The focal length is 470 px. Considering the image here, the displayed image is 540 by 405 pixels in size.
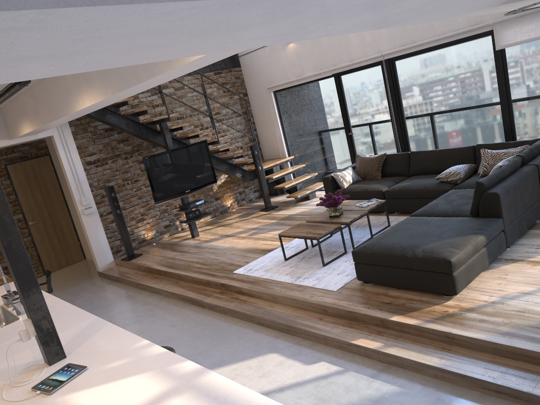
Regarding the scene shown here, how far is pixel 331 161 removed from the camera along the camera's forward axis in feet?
28.2

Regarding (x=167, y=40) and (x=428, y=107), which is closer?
(x=167, y=40)

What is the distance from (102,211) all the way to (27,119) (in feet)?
6.92

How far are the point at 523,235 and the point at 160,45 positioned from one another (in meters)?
4.48

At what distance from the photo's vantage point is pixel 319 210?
760 centimetres

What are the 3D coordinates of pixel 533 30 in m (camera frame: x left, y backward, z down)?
(-3.12, -5.53, -2.12)

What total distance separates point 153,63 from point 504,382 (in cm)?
314

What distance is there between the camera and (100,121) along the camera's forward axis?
23.4 ft

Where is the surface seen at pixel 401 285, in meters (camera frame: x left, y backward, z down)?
(-1.15, -4.09, 0.66)

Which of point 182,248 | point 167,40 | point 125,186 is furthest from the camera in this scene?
point 125,186

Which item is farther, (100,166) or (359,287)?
(100,166)

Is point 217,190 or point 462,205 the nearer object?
point 462,205

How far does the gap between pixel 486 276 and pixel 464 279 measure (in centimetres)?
34

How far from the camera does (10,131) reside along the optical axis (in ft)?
21.6

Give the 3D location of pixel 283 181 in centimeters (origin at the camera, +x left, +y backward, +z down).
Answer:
(-26, -893, -55)

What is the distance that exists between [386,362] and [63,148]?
19.3 ft

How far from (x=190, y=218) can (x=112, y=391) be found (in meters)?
5.43

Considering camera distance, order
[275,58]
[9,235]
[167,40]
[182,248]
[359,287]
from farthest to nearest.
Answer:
1. [275,58]
2. [182,248]
3. [359,287]
4. [9,235]
5. [167,40]

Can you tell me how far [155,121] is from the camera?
24.9ft

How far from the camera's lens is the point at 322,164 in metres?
8.77

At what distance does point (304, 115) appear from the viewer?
8.71 m

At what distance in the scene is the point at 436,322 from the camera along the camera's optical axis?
11.4 feet

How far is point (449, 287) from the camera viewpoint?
374 cm
